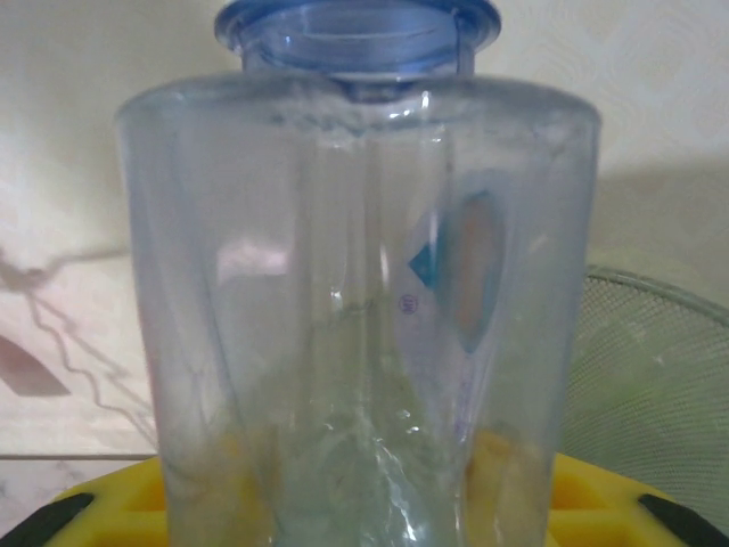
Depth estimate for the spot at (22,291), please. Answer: approx. 45.1 cm
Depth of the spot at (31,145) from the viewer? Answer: approx. 34.5 cm
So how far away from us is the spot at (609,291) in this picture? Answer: approx. 25.0 cm
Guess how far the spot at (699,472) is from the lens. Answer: approx. 22.8 cm
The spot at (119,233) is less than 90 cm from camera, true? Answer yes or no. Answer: yes
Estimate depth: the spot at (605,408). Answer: approx. 28.0 cm
